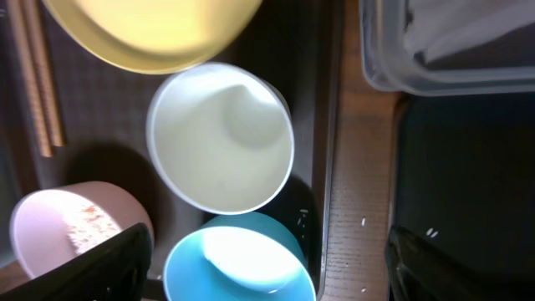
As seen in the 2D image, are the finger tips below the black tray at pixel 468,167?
yes
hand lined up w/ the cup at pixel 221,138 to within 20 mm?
no
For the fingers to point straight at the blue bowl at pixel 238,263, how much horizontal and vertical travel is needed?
25 mm left / 131 mm down
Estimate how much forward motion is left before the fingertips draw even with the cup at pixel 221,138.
122 mm
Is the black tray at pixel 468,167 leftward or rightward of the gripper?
right
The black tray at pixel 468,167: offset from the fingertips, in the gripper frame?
147 mm right / 22 mm down / 101 mm forward
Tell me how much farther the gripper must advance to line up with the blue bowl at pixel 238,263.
114 mm
